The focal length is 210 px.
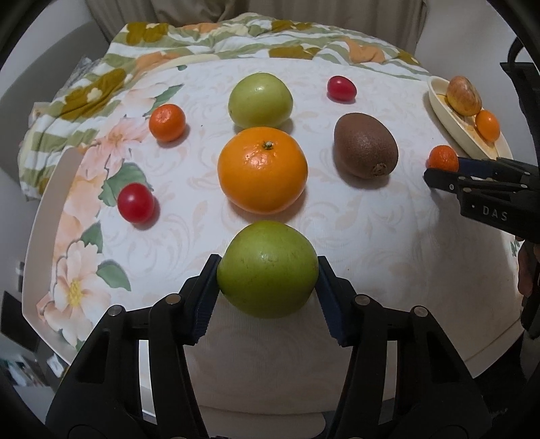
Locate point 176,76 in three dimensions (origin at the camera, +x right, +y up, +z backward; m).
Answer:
(-0.138, 0.196, -0.244)

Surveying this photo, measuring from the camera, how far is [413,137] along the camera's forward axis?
0.185 m

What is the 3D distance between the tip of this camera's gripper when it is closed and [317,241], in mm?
36

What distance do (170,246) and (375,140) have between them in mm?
167

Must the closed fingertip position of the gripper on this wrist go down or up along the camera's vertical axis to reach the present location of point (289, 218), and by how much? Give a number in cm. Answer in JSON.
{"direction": "up", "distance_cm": 2.6}

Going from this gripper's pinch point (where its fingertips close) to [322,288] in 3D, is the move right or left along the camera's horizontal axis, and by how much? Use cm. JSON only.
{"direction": "right", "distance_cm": 2.6}

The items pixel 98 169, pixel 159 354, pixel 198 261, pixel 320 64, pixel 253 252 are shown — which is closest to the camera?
pixel 159 354

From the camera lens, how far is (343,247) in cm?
13.6

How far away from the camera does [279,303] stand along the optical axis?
0.276 ft

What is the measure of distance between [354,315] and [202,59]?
0.755 metres

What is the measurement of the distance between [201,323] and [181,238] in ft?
0.272

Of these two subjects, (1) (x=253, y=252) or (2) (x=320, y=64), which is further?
(2) (x=320, y=64)

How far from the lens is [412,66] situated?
2.071 feet

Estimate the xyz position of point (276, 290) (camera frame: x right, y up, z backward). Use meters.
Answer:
(0.003, -0.035, -0.082)

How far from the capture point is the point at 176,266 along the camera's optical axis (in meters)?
0.132

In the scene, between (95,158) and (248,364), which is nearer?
(248,364)

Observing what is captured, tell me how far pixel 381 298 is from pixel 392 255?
0.034 meters

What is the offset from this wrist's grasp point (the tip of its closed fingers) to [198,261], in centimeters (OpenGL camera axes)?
(-4.8, -0.3, -0.3)

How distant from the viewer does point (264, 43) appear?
1.985 feet

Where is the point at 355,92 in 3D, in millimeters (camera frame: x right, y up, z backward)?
(98, 130, -196)

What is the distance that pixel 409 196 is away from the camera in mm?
152

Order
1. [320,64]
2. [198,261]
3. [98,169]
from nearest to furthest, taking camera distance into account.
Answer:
[198,261]
[98,169]
[320,64]

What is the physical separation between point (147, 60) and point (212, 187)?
83.4cm

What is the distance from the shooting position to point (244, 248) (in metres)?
0.088

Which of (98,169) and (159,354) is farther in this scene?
(98,169)

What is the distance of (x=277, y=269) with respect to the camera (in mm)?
83

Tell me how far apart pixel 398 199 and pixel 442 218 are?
2.18 inches
